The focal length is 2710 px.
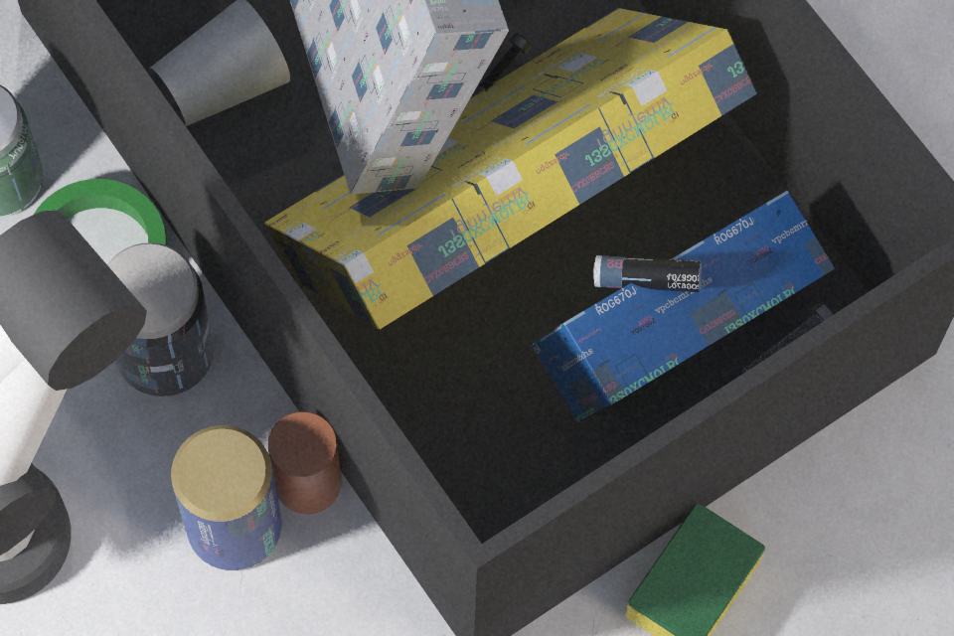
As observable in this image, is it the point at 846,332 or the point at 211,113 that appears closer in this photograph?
the point at 846,332

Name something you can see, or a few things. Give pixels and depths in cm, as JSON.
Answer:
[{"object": "cylinder", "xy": [305, 462], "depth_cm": 181.3}]

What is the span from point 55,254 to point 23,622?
0.354 metres

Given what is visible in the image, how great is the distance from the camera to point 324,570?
1871 mm

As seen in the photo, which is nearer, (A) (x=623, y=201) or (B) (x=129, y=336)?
(B) (x=129, y=336)

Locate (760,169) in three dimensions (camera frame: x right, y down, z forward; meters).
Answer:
(0.208, -0.109, 1.985)

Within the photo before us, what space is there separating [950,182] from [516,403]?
0.357 m

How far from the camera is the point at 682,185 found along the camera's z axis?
1.980m

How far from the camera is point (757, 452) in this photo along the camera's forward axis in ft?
6.068

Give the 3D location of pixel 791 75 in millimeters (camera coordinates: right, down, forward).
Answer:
(215, -166, 1854)

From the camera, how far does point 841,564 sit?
1.877 m

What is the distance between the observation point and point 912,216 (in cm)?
180.5

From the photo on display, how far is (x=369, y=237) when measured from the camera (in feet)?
5.879

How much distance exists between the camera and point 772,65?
1874 millimetres

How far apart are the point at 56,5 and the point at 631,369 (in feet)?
1.541

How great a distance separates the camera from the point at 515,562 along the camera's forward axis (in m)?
1.691

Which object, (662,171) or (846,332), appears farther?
(662,171)

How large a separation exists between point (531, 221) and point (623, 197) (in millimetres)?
185
